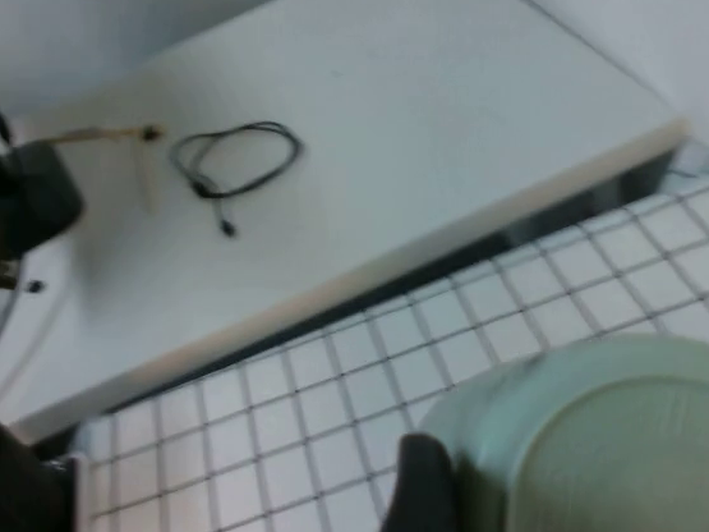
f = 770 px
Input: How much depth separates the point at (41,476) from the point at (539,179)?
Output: 14.1 cm farther.
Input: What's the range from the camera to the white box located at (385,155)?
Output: It's about 82.6 cm away.
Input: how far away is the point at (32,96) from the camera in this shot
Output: It's about 130.7 cm away.
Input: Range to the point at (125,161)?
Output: I'd say 98.0 cm.
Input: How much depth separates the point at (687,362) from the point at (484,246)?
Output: That's about 64.1 cm.
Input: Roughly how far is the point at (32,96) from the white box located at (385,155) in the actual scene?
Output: It comes to 76.4 cm.
